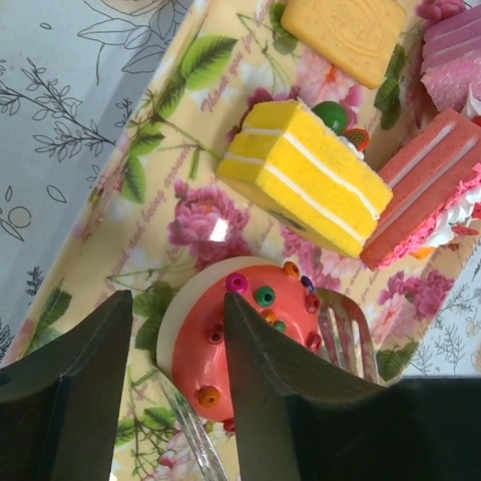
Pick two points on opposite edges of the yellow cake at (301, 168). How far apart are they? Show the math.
Physical size ≈ 6.6 cm
Endpoints: (242, 128), (377, 220)
Size in the image = sqrt((377 - 242)^2 + (220 - 128)^2) = 163 px
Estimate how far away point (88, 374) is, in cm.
8.5
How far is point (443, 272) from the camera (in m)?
0.248
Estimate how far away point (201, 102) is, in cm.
15.7
